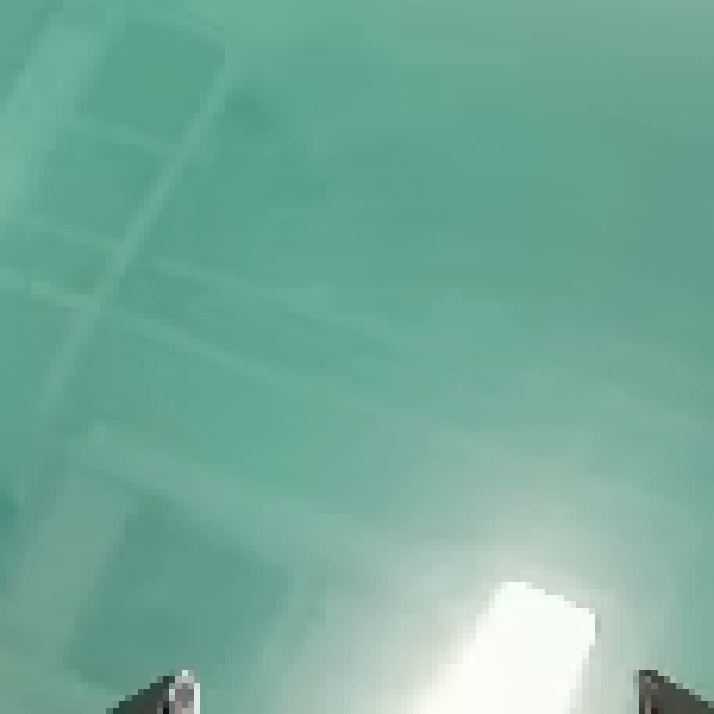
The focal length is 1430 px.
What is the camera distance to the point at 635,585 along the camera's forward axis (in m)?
0.291

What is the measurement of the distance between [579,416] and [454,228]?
2.31 inches

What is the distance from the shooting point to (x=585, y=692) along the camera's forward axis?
286 mm

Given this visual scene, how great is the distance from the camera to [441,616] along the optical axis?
30.4 cm

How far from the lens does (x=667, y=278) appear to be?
1.037ft

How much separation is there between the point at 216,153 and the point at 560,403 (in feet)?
0.395

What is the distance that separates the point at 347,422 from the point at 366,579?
3.8cm

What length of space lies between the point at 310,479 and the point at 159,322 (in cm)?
6.3

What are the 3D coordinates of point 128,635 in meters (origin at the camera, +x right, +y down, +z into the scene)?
(-0.053, 0.065, 0.330)

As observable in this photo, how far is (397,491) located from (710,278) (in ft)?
0.268

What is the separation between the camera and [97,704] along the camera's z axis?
326 mm

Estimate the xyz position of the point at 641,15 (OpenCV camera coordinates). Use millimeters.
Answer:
(67, -79, 346)

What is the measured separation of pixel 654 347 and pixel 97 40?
189mm

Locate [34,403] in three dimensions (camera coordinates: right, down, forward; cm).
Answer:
(-8.3, 1.2, 36.7)

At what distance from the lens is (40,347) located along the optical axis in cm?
37.4

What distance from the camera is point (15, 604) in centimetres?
34.5

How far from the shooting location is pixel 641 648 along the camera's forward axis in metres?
0.285

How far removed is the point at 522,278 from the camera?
1.081 ft
